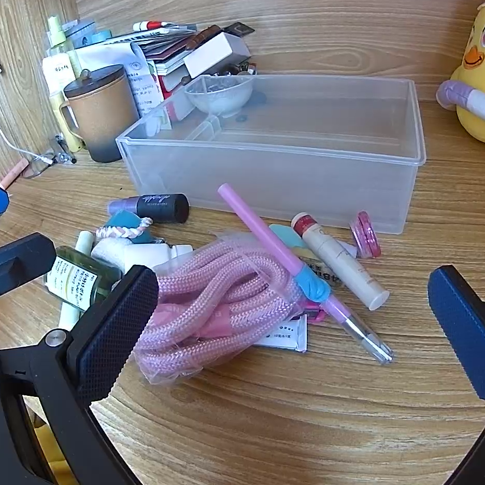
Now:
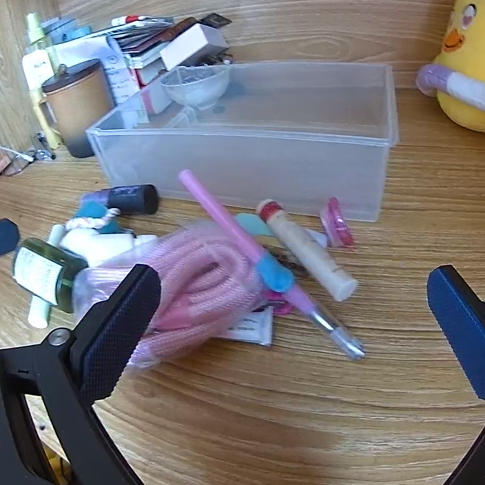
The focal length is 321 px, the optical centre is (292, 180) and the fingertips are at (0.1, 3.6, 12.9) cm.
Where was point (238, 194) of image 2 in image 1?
[270, 205]
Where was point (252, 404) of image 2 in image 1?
[288, 407]
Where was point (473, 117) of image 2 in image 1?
out of view
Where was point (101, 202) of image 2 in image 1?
[131, 210]
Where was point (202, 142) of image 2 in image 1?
[232, 155]
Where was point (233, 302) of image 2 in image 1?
[272, 312]
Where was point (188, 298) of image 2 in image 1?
[228, 308]
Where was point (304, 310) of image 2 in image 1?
[339, 318]
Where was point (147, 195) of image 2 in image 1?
[178, 205]
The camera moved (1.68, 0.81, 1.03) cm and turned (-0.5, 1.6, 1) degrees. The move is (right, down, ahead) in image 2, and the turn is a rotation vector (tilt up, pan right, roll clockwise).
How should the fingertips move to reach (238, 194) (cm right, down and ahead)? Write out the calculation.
Match in image 1: (270, 205)
Lens distortion: small
Without the rotation = (270, 205) rotated by (0.5, -1.6, -1) degrees = (261, 203)
Parallax in x = 261 - 238 = 23 px
Pixels from centre = 261 - 292 = -31 px
Depth = (focal length * move right - pixels from centre * move ahead) / parallax = (321 * 1.68 - (-31) * 1.03) / 23 = (539.28 - (-31.93)) / 23 = 571.21 / 23 = 24.8 cm
Right of the camera = (x - centre x) * depth / focal length = (238 - 292) * 24.8 / 321 = -4.2 cm
Down from the camera = (y - centre y) * depth / focal length = (194 - 180) * 24.8 / 321 = 1.1 cm
From the fingertips = (right, down, depth) - fingertips = (-4.2, 1.1, 24.8) - (0.1, 3.6, 12.9) = (-4.3, -2.5, 11.9) cm
If I closed now, would that point be between the fingertips? no
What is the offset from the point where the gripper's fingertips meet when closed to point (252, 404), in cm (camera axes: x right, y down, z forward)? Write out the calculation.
Match in image 1: (288, 407)
Lens distortion: too large to triangulate
Depth by eye ≈ 13.4 cm
Right of the camera ≈ -2.0 cm
Down from the camera ≈ 11.5 cm
From the fingertips = (right, down, depth) - fingertips = (-2.0, 11.5, 13.4) - (0.1, 3.6, 12.9) = (-2.1, 7.9, 0.5) cm
If I closed now, would that point be between the fingertips? no
